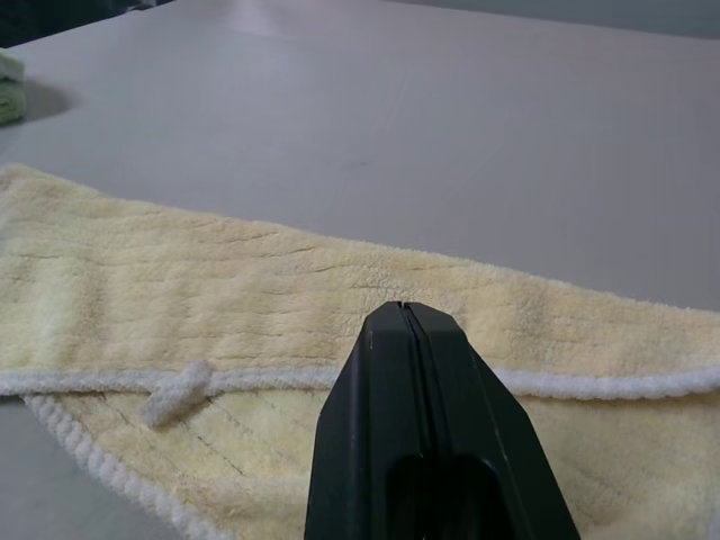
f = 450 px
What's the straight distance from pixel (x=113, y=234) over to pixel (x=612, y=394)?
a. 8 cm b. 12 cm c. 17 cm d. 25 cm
d
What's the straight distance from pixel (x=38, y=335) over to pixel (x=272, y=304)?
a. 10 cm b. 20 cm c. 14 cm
a
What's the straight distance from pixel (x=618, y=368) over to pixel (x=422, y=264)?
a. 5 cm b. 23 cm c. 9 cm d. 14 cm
c
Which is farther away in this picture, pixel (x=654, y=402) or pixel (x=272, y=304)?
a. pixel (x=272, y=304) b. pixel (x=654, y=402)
a
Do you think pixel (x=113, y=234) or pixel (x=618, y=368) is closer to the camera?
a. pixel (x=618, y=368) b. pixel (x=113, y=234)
a
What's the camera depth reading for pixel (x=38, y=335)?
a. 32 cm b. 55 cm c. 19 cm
c
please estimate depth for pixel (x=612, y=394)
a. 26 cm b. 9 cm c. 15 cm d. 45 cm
c
